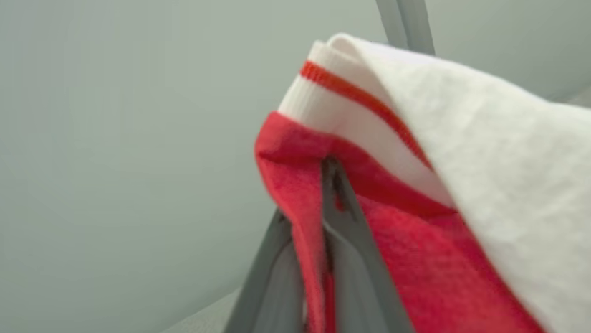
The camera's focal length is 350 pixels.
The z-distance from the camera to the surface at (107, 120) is 46.4 centimeters.
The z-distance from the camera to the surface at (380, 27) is 49.7 centimeters.
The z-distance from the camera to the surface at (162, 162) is 51.0 centimeters.
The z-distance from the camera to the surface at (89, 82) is 43.6 centimeters.
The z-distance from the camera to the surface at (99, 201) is 51.3 centimeters.
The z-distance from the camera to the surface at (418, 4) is 50.1 centimeters.
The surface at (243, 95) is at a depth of 49.4 centimeters.
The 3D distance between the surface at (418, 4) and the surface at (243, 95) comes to 29.0 centimeters.
